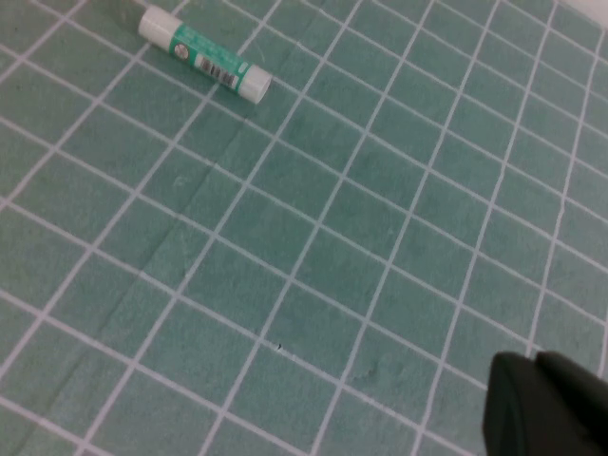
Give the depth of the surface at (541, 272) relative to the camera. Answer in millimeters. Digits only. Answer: 361
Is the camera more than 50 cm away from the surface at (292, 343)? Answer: Nope
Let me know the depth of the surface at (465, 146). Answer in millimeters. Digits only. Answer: 383
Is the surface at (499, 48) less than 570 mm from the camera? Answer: Yep
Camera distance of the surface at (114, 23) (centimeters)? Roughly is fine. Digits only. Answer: 34
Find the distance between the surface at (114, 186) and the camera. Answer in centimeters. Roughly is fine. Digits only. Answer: 30
